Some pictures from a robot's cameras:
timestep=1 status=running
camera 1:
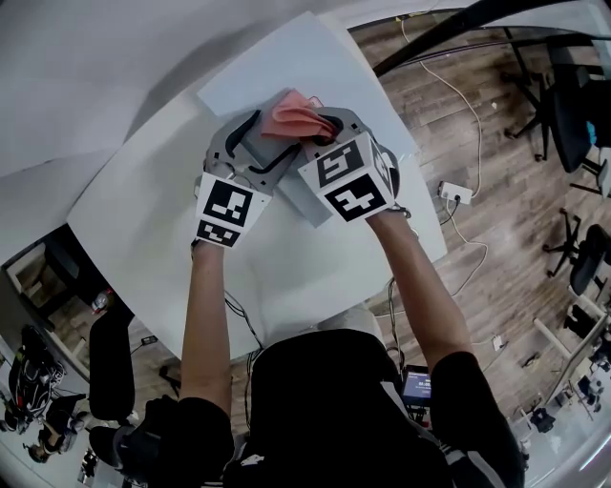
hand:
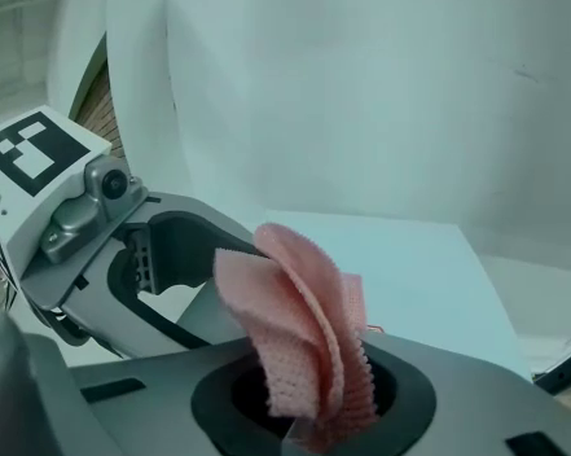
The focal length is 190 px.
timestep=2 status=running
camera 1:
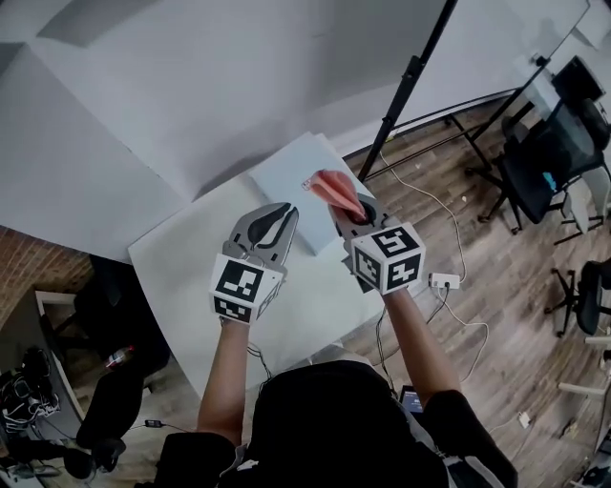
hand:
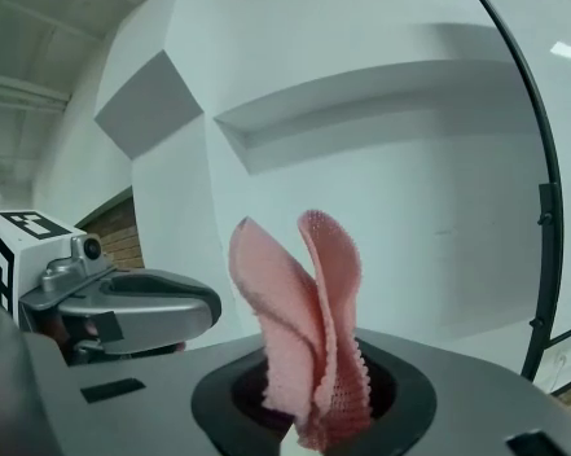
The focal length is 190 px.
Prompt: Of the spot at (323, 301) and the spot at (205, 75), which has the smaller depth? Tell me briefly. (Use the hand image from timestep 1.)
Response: The spot at (323, 301) is closer.

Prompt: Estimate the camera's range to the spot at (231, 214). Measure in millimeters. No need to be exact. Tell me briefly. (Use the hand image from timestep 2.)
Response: 540 millimetres, roughly.

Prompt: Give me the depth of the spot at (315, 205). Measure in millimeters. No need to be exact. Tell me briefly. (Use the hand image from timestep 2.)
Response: It's roughly 576 millimetres from the lens.

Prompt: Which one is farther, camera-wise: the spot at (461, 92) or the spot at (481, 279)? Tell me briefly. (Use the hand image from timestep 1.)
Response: The spot at (461, 92) sits farther back.

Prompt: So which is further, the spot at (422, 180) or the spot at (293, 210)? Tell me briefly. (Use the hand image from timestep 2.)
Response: It's the spot at (293, 210).

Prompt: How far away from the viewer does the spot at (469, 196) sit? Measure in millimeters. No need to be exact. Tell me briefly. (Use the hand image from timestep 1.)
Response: 269 millimetres, roughly.

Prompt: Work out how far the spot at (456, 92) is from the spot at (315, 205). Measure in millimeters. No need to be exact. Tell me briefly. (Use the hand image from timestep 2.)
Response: 569 millimetres or so.

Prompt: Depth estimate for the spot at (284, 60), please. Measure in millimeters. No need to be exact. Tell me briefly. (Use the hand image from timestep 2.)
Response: I'd estimate 414 millimetres.

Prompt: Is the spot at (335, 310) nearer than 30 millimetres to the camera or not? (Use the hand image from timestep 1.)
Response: no

